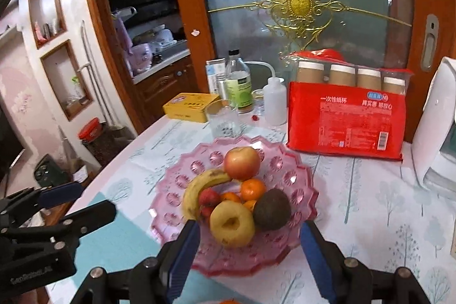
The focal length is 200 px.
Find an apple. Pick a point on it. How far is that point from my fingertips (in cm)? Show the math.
Where the fingertips would meet: pixel (251, 225), depth ≈ 12.9 cm
Apple: pixel (241, 161), depth ≈ 33.8 cm
Forward = object depth − fingertip depth = 33.8 − 12.9 = 20.9 cm
Right of the fingertips ≈ -1.6 cm
Down from the fingertips ≈ -5.4 cm
Total distance = √(forward² + right² + down²) = √(20.9² + (-1.6)² + (-5.4)²) = 21.6 cm
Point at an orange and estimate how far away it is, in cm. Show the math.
Pixel: (253, 188)
Opposite edges: (240, 190), (266, 187)
Size in pixels = √((266 − 240)² + (190 − 187)²) = 26 px
True size ≈ 4.6 cm
Distance from the camera = focal length × true size ÷ size in pixels = 200 × 4.6 ÷ 26 = 35.4 cm
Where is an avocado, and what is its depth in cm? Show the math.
Pixel: (273, 212)
Opposite edges: (255, 223), (288, 199)
Size in pixels = √((288 − 255)² + (223 − 199)²) = 41 px
True size ≈ 5.9 cm
Distance from the camera = focal length × true size ÷ size in pixels = 200 × 5.9 ÷ 41 = 28.8 cm
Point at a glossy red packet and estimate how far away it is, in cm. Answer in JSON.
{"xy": [330, 119], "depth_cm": 36.9}
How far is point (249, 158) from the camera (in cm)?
33.8
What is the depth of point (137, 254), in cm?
31.3
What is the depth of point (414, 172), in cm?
36.1
